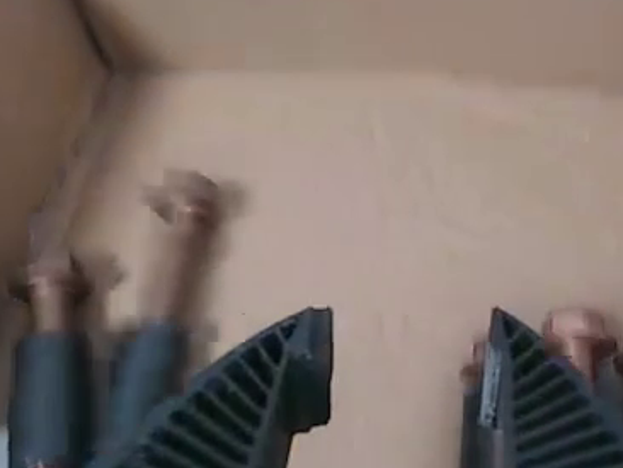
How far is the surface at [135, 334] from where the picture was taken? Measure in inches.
It's roughly 8.5 in from the lens.
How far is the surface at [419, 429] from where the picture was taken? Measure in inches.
It's roughly 7.6 in from the lens.
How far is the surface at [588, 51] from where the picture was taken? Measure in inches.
It's roughly 9.0 in from the lens.
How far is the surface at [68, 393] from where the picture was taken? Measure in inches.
It's roughly 7.9 in from the lens.
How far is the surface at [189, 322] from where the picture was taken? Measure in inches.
It's roughly 8.6 in from the lens.
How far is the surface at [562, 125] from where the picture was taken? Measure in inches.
It's roughly 9.3 in from the lens.
